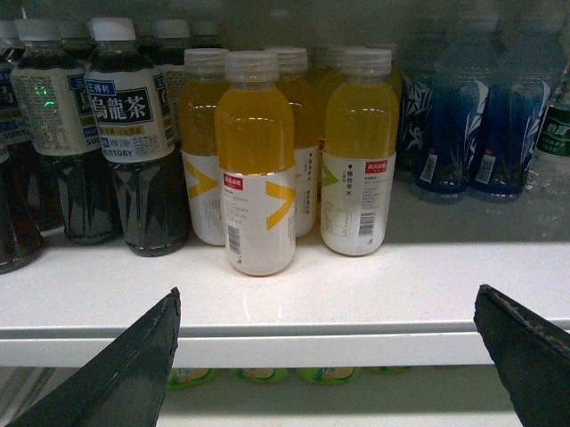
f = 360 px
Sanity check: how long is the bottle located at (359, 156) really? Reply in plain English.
About 18.0cm, I think.

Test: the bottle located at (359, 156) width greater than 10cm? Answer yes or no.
No

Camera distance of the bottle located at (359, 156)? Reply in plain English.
I'd estimate 29.8cm.

